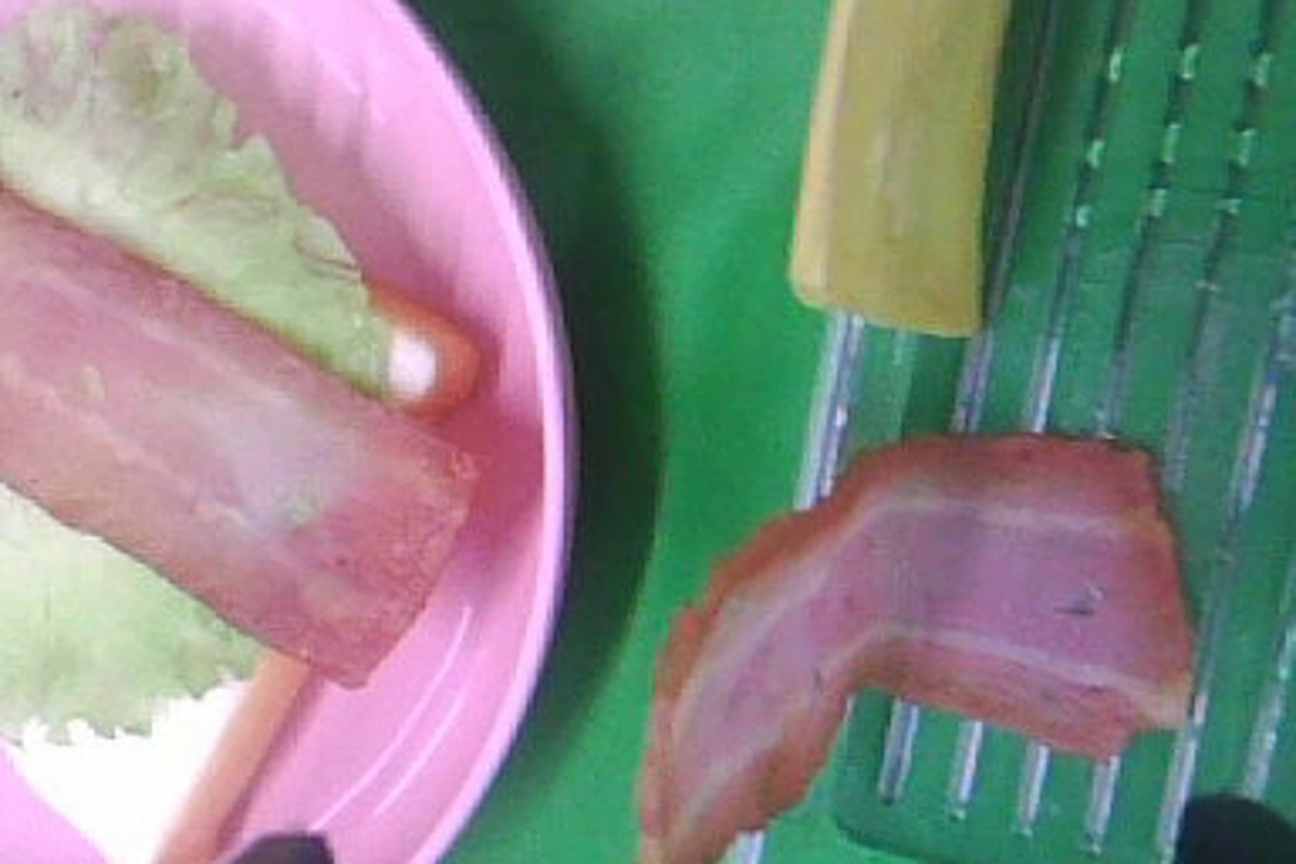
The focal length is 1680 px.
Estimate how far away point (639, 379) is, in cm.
28.4
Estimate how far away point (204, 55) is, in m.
0.280
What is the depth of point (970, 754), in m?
0.277
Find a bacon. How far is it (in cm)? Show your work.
Pixel: (35, 349)
Edges: (38, 501), (170, 277)
Span in pixels = √((170 - 38)² + (501 - 277)²) = 260 px
Physical span ≈ 4.3 cm
Distance from the camera = focal length · physical span / span in pixels = 1680 · 4.3 / 260 = 27.8 cm
